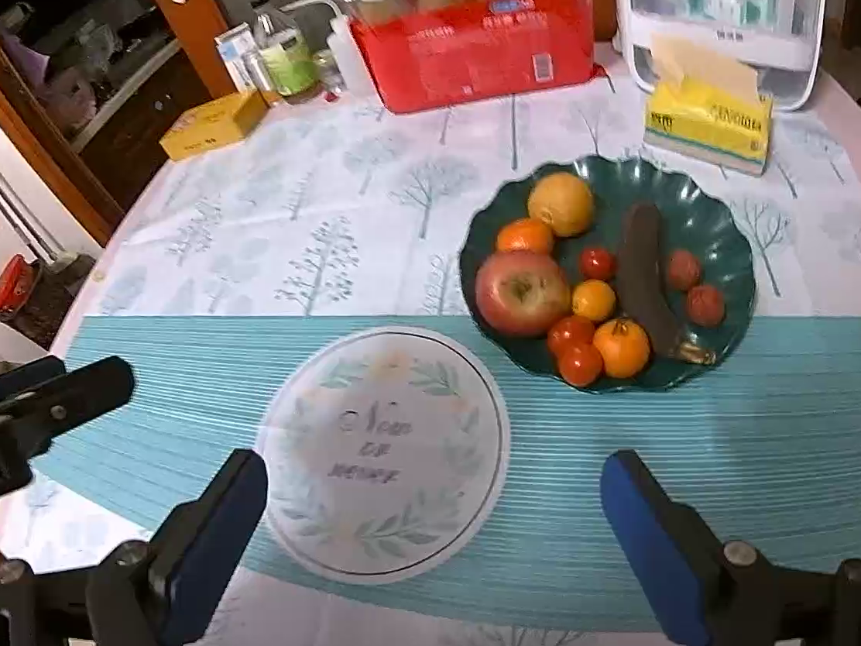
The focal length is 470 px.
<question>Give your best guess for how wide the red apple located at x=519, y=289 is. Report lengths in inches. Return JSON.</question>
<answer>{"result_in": 2.6}</answer>
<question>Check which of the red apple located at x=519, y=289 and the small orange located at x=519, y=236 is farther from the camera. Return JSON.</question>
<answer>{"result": "small orange"}</answer>
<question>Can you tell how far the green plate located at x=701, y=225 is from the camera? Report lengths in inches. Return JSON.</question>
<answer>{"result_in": 14.1}</answer>
